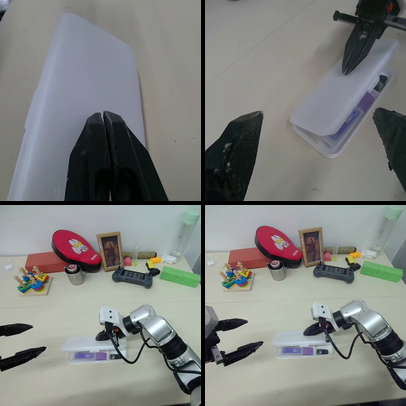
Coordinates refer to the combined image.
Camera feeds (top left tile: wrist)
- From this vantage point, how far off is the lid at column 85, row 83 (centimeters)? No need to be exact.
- I'd say 11 centimeters.
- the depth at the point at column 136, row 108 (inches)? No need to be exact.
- That's 6 inches.
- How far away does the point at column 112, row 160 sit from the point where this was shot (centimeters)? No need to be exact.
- That's 6 centimeters.
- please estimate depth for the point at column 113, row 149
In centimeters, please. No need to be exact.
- Estimated at 6 centimeters.
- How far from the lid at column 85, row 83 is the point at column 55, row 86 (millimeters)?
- Roughly 20 millimeters.
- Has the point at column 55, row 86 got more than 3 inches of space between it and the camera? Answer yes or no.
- Yes.
